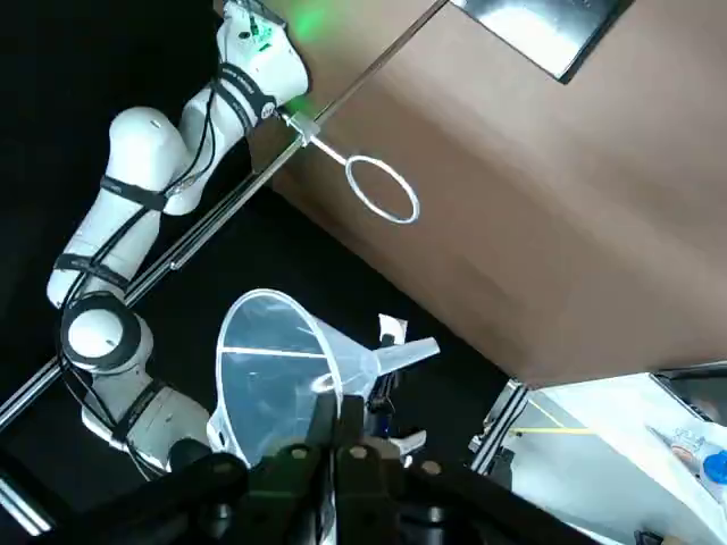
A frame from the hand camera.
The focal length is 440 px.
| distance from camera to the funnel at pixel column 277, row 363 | 22.3 cm |
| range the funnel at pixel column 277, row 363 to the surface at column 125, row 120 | 66.2 cm |
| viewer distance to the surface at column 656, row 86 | 49.6 cm |
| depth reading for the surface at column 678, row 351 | 81.2 cm |
